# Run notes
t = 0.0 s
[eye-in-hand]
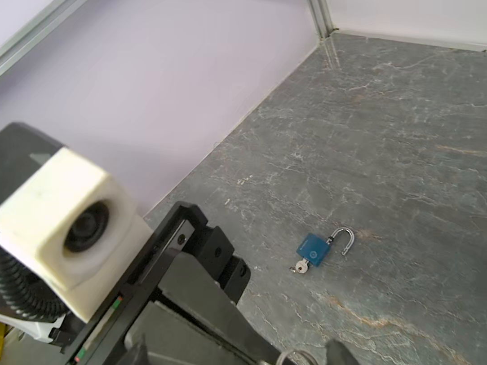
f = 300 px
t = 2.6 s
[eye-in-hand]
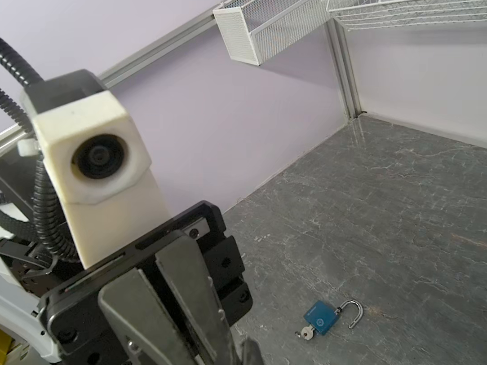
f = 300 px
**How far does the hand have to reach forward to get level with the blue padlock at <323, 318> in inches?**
10.0

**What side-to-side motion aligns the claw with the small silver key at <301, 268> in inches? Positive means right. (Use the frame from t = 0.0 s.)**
+3.9

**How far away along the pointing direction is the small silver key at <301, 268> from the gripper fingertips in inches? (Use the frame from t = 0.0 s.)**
11.3

